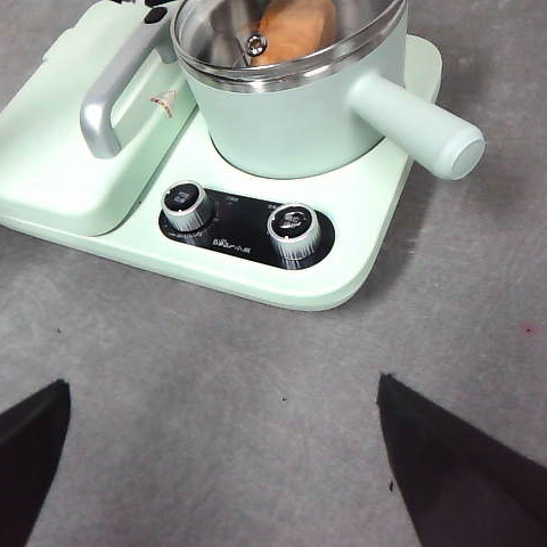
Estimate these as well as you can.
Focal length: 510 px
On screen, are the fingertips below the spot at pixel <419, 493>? No.
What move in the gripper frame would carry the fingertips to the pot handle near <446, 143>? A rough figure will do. Right: 12 cm / up: 4 cm / forward: 18 cm.
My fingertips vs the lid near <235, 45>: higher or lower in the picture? Lower.
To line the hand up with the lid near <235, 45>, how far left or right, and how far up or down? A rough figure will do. Right: 1 cm / up: 9 cm.
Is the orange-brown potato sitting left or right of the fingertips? Right.
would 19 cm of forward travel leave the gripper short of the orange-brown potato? Yes.
